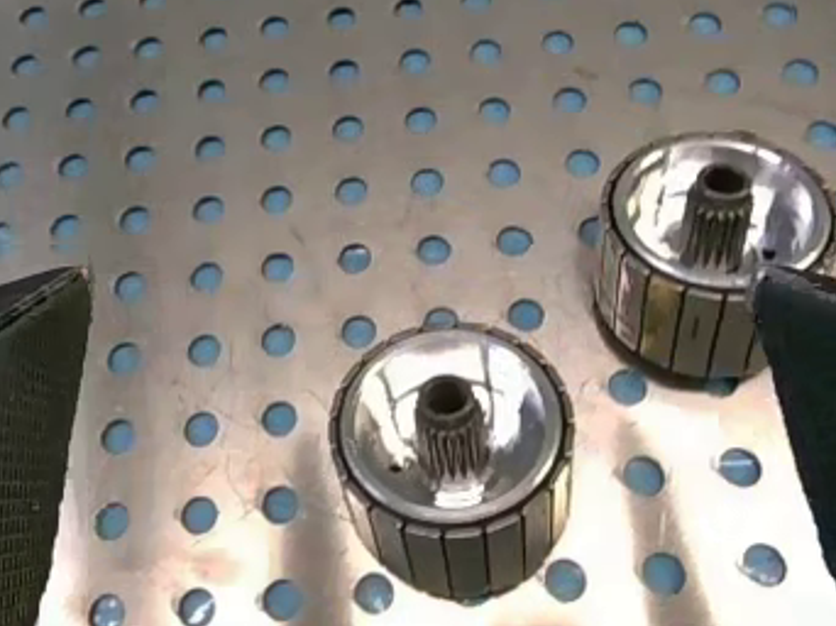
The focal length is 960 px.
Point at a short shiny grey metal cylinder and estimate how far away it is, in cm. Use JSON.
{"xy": [465, 534], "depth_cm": 14.0}
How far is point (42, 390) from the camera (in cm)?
8.8
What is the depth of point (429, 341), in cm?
15.7
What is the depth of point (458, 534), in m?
0.140
